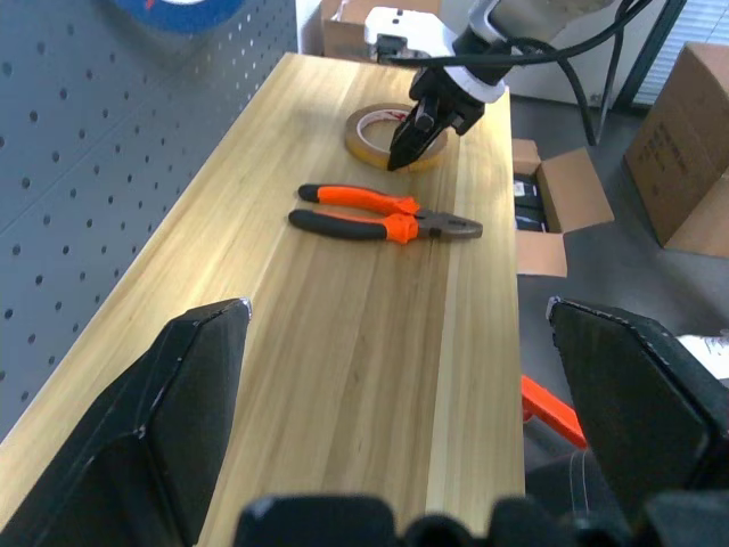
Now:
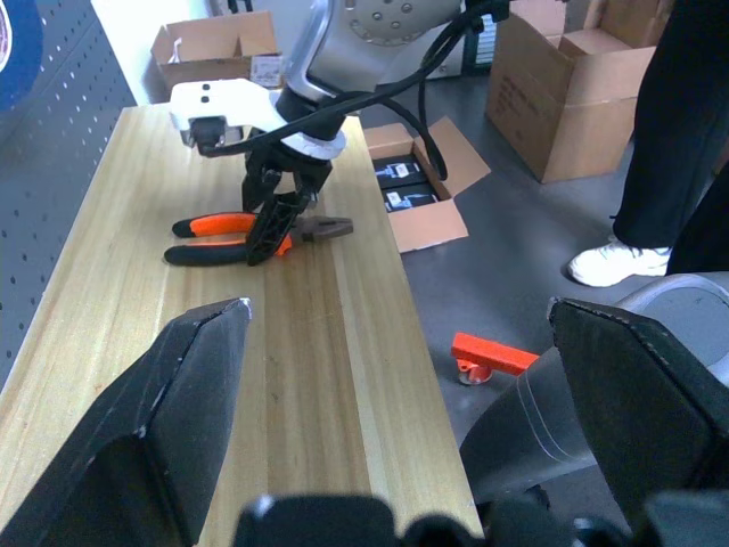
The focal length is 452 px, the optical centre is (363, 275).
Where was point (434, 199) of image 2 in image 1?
[542, 229]
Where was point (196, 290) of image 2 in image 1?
[309, 246]
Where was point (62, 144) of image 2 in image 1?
[229, 72]
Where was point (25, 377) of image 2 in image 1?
[141, 275]
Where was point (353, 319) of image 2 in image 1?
[453, 328]
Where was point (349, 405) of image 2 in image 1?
[426, 411]
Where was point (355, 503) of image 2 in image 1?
on the gripper
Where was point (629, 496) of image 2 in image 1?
on the gripper
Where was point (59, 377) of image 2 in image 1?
[168, 286]
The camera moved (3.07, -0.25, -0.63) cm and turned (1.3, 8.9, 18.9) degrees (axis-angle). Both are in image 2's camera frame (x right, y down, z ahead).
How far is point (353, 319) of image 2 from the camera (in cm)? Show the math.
Same point in image 1: (453, 328)
Lens distortion: small
With the camera's turn undone = (453, 328) rotated by (-1.3, -8.9, -18.9) degrees = (397, 317)
Shift in x = 397 - 353 = 44 px
Pixels from centre = 397 - 363 = 34 px
Depth = (focal length * move right - pixels from centre * move ahead) / shift = (452 * 3.07 - 34 * (-0.63)) / 44 = (1387.64 - (-21.42)) / 44 = 1409.06 / 44 = 32.0 cm
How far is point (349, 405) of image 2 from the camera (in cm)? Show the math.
Same point in image 1: (426, 411)
Lens distortion: small
With the camera's turn undone = (426, 411) rotated by (-1.3, -8.9, -18.9) degrees = (399, 404)
Shift in x = 399 - 349 = 50 px
Pixels from centre = 399 - 363 = 36 px
Depth = (focal length * move right - pixels from centre * move ahead) / shift = (452 * 3.07 - 36 * (-0.63)) / 50 = (1387.64 - (-22.68)) / 50 = 1410.32 / 50 = 28.2 cm
